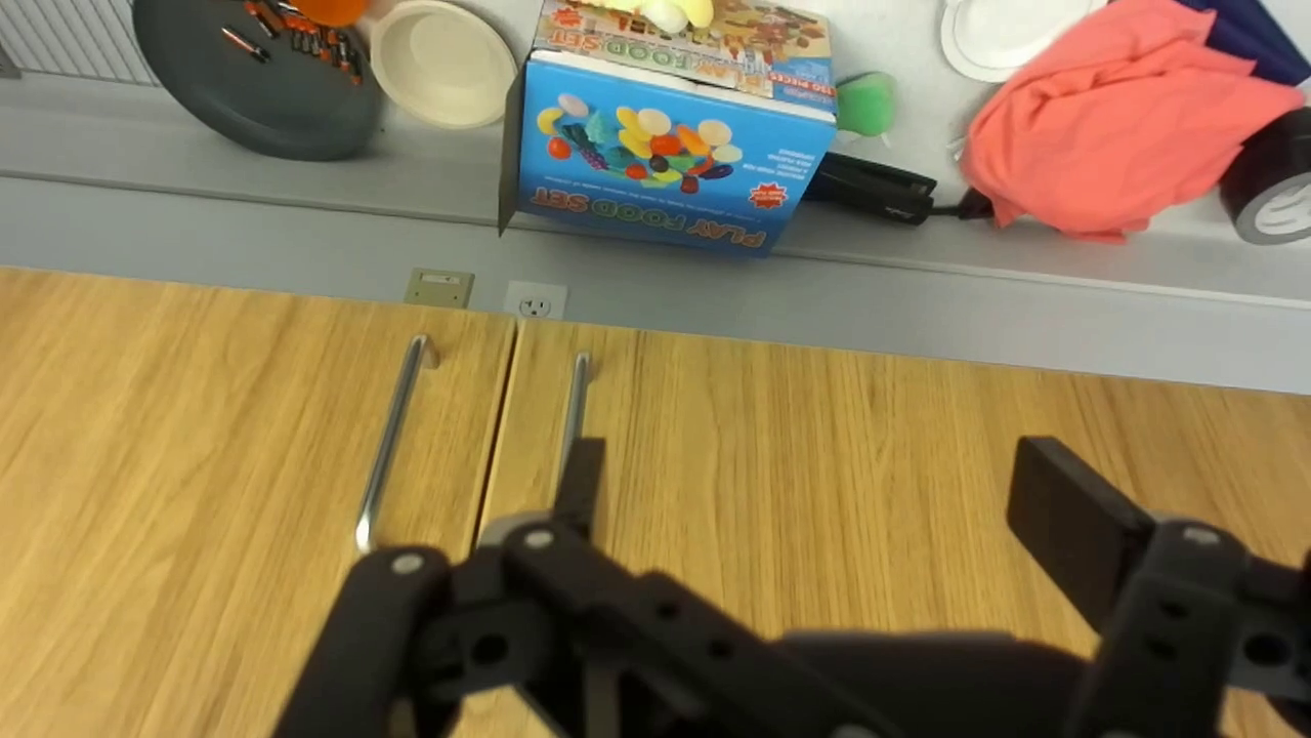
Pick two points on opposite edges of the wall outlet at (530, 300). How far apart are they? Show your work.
Actual size ≈ 6.6 cm
Edges: (506, 298), (566, 303)
Size in pixels = √((566 - 506)² + (303 - 298)²) = 60 px
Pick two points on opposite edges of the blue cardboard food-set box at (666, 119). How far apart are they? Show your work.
Actual size ≈ 29.1 cm
Edges: (509, 103), (831, 137)
Size in pixels = √((831 - 509)² + (137 - 103)²) = 324 px
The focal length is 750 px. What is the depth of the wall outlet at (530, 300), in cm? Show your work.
Distance = focal length × actual size / size in pixels = 750 × 6.6 / 60 = 82.5 cm
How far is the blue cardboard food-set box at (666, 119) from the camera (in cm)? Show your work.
Distance = focal length × actual size / size in pixels = 750 × 29.1 / 324 = 67.4 cm
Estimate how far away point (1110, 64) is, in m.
0.76
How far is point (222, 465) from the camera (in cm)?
33.7
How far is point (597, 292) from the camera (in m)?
0.85
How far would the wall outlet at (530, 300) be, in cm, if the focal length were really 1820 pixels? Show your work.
Distance = focal length × actual size / size in pixels = 1820 × 6.6 / 60 = 200.2 cm
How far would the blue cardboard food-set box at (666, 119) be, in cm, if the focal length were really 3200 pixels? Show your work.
Distance = focal length × actual size / size in pixels = 3200 × 29.1 / 324 = 287.4 cm
